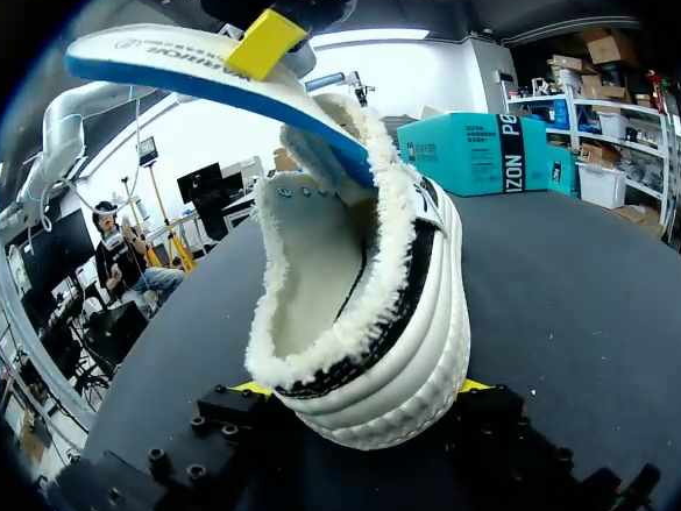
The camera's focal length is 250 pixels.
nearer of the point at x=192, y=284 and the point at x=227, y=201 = The point at x=192, y=284.
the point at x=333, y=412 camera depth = 5cm.
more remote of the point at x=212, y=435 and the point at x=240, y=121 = The point at x=240, y=121.
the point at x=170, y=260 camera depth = 270cm.
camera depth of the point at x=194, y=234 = 336cm.
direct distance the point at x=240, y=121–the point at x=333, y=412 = 378cm.
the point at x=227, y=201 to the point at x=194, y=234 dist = 120cm.
